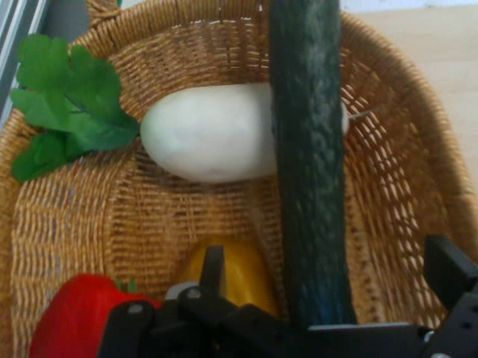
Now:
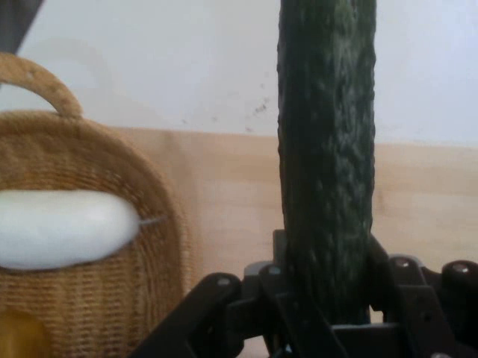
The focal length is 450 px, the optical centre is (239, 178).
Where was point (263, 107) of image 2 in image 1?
out of view
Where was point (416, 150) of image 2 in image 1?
out of view
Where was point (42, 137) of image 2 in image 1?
[212, 26]
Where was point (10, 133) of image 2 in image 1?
[177, 25]
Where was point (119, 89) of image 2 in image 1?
out of view
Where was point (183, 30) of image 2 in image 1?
out of view
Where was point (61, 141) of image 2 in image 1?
[235, 29]
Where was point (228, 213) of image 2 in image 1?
[441, 99]
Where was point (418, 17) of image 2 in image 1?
out of view
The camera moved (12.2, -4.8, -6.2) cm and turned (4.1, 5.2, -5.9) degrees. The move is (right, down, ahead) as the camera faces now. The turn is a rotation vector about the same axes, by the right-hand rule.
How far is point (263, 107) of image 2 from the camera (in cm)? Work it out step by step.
Match in image 1: out of view, so can't triangulate
Depth: about 43.4 cm
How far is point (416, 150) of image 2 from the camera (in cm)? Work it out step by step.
Match in image 1: out of view, so can't triangulate
Depth: about 40.7 cm
